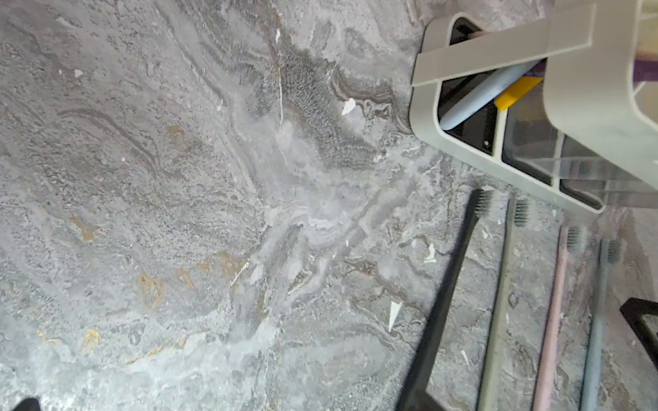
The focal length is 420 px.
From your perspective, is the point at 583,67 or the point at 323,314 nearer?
the point at 583,67

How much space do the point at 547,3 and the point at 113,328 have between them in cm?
40.6

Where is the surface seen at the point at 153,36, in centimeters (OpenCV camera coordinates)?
(-8.4, -7.6, 18.4)

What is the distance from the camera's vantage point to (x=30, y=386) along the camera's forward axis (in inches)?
6.33

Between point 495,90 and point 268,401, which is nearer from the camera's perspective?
point 268,401

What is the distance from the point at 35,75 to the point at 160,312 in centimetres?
11.9

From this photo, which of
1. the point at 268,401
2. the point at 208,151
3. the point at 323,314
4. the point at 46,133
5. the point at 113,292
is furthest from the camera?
the point at 323,314

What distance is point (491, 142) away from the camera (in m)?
0.327

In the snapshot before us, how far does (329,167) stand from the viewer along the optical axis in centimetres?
25.8

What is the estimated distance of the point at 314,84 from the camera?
0.246 metres

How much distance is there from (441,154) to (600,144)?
90 mm

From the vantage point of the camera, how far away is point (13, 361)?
15.6 centimetres

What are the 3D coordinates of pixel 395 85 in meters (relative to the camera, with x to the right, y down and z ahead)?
(0.040, -0.074, 0.288)

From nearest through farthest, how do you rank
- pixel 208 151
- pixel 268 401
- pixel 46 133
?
pixel 46 133
pixel 208 151
pixel 268 401

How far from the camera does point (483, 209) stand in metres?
0.332

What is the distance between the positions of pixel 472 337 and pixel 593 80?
0.197 meters

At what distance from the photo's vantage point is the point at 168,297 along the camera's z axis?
0.198 m

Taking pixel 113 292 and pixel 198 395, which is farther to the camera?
pixel 198 395

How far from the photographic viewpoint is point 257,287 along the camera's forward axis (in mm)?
231

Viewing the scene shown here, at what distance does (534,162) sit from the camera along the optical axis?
1.144ft

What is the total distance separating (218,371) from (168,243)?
71 mm

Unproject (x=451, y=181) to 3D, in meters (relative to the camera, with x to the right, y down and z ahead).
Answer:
(0.082, -0.017, 0.329)

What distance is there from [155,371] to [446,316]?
204 millimetres
